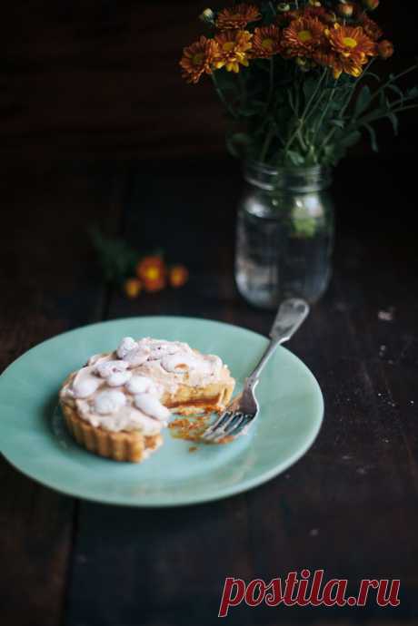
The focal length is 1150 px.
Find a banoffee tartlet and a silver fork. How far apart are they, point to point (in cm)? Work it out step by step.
Banoffee tartlet: pixel (140, 395), depth ≈ 74.9 cm
Silver fork: pixel (247, 396), depth ≈ 79.2 cm
Difference in the image plane ≈ 7.2 cm
Depth difference = 79.2 - 74.9 = 4.3 cm
Straight-line distance = √(difference in the image plane² + depth difference²) = √(7.2² + 4.3²) = 8.4 cm
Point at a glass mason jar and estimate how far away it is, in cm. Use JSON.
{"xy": [284, 234], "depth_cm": 92.6}
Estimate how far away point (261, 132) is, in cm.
88.4
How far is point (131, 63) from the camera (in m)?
1.200
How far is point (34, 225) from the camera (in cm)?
110.5
